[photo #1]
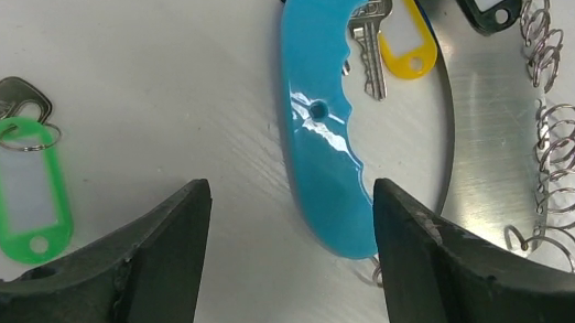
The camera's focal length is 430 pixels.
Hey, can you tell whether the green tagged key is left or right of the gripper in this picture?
left
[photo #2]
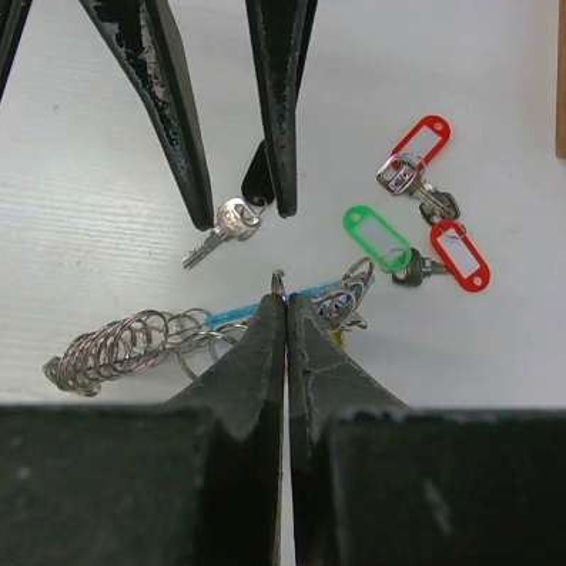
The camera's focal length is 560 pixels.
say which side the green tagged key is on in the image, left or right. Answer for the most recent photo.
right
